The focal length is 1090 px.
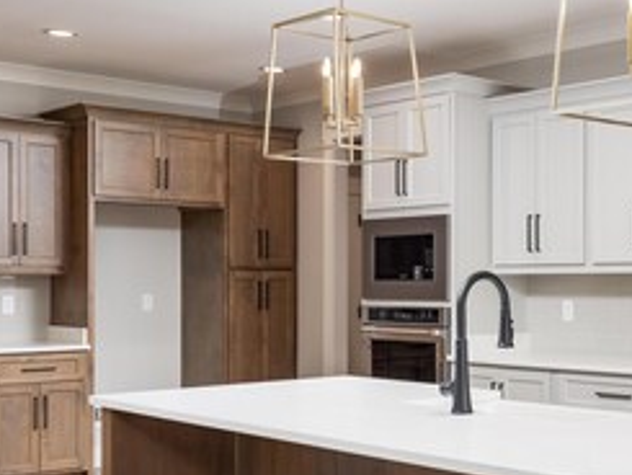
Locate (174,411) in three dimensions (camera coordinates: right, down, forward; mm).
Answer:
(-409, 516, 3328)

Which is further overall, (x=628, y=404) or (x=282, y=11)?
(x=282, y=11)

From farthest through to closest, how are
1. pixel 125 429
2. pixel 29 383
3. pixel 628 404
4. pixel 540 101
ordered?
pixel 29 383
pixel 540 101
pixel 628 404
pixel 125 429

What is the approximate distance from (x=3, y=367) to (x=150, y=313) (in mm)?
1329

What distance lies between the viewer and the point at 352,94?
3306 millimetres

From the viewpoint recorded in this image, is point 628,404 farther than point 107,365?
No

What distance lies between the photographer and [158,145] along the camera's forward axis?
23.7ft

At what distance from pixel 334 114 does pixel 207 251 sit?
14.7ft

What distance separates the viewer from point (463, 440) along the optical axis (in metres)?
2.54

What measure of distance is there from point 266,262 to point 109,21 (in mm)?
2132

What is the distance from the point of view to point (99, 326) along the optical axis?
24.8 ft

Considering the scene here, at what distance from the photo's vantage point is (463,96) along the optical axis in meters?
5.86

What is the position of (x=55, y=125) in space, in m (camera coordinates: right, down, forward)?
(-1.56, -0.68, 7.12)

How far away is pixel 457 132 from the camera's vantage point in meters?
5.83

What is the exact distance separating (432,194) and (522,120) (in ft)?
2.12

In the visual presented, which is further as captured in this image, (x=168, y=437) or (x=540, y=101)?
(x=540, y=101)

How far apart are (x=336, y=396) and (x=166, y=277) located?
14.4 feet

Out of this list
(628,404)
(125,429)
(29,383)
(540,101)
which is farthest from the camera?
(29,383)

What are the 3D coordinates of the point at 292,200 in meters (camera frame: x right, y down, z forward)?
(-0.15, -0.26, 7.78)

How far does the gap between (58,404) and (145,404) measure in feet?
11.4

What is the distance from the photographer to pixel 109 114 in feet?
23.1

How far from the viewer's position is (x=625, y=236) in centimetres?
515

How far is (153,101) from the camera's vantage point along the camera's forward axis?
792cm
